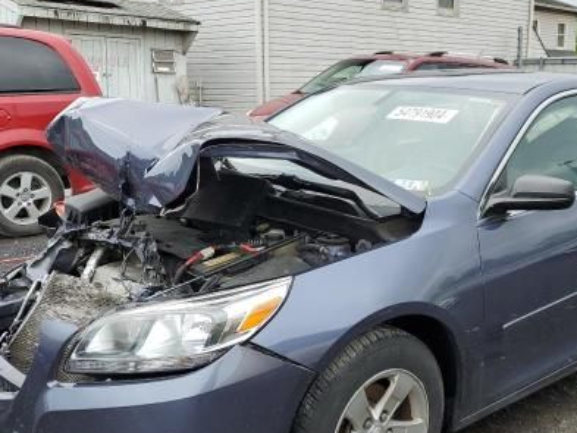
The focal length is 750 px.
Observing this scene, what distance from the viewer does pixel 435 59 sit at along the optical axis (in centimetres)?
1078

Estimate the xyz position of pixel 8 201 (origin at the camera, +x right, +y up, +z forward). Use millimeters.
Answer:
(-2608, 128, 7312)

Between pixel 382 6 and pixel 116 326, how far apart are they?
15.8 metres

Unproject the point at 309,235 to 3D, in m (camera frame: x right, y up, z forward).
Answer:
(0.08, -0.08, 2.99)

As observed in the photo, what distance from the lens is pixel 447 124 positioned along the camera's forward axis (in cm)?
342

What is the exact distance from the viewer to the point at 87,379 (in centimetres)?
235

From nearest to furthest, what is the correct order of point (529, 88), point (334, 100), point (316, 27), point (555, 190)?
1. point (555, 190)
2. point (529, 88)
3. point (334, 100)
4. point (316, 27)

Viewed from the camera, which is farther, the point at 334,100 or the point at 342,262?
the point at 334,100

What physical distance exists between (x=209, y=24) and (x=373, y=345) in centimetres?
1423

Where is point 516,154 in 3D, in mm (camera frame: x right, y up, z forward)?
(978, 266, 3191)

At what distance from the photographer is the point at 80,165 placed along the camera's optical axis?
3620 millimetres

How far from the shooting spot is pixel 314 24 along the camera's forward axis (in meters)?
15.9

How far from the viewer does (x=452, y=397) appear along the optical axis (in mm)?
2890

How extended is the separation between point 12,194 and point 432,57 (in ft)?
20.2

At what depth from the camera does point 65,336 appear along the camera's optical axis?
2.37 m

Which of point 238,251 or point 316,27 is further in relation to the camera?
point 316,27

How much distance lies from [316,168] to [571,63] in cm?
1809

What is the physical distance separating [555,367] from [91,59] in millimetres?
12019

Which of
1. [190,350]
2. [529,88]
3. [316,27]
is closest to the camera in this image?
[190,350]

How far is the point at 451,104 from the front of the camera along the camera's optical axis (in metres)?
3.54

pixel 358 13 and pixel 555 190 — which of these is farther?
pixel 358 13

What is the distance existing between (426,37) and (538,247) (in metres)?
15.8

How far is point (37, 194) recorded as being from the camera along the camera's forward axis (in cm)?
742
